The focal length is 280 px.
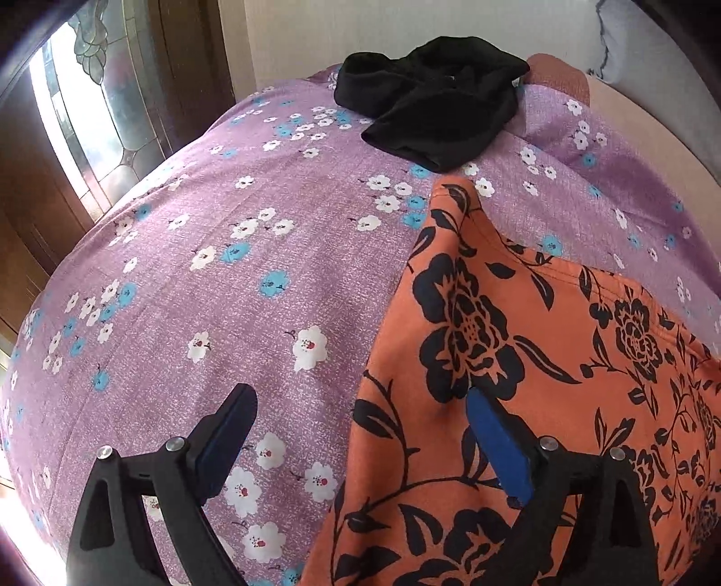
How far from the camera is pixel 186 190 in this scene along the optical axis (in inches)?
10.29

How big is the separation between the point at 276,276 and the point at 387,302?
0.079 metres

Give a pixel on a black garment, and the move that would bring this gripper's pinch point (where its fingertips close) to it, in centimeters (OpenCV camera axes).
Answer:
[433, 113], offset (8.9, -27.0, 13.1)

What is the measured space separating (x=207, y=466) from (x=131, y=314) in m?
0.184

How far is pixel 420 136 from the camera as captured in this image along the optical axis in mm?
274

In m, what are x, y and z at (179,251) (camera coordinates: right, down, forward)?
(-0.162, -0.053, 0.208)

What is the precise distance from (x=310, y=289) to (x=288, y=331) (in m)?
0.032

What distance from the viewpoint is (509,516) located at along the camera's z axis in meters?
0.085

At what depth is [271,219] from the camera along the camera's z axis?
0.736 feet

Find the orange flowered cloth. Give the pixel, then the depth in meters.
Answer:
[541,361], 0.128 meters

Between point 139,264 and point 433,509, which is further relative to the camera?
point 139,264

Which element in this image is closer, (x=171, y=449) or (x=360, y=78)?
(x=171, y=449)

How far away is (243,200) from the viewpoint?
0.242 metres

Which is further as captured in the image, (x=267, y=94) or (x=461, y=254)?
(x=267, y=94)

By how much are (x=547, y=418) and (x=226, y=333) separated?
0.632 feet

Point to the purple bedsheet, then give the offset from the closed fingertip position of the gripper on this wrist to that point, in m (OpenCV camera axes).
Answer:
(225, 293), offset (-0.095, -0.047, 0.051)

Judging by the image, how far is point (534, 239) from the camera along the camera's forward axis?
216 mm

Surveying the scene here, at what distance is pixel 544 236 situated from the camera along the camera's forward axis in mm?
218

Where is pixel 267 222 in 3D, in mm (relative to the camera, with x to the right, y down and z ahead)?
(-80, -76, 222)

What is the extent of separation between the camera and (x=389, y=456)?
0.096 m
